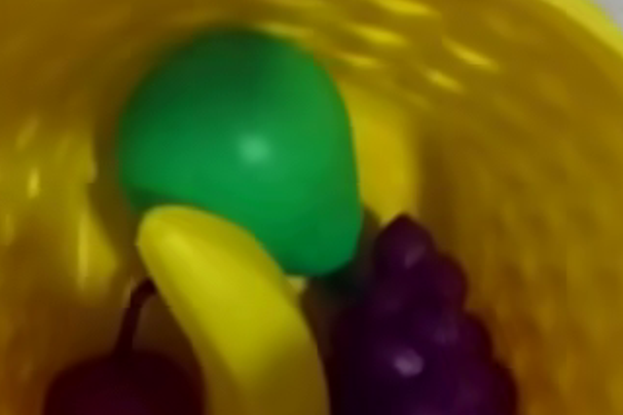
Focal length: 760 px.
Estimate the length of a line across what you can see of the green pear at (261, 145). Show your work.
Physical size: about 7.0 cm
Opposite edges: (131, 94), (357, 184)
Apparent size = sqrt((357 - 131)^2 + (184 - 94)^2) = 243 px
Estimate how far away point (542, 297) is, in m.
0.208
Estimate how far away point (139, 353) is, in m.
0.236
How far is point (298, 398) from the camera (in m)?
0.201
